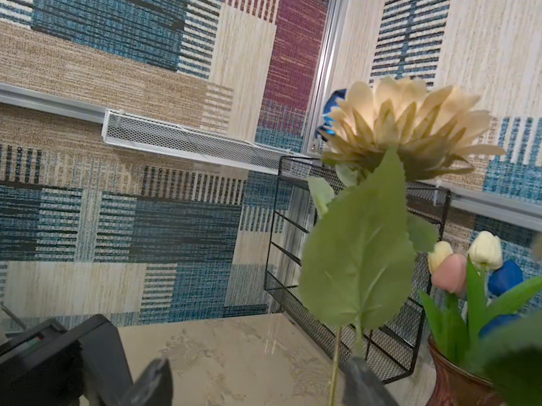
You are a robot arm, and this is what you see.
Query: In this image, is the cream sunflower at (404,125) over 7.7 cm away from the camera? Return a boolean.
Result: true
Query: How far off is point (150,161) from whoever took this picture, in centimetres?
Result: 69.9 cm
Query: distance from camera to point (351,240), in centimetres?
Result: 17.9 cm
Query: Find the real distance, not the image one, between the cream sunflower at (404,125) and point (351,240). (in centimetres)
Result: 6.5 cm
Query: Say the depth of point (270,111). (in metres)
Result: 0.815 m
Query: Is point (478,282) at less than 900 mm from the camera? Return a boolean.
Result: true
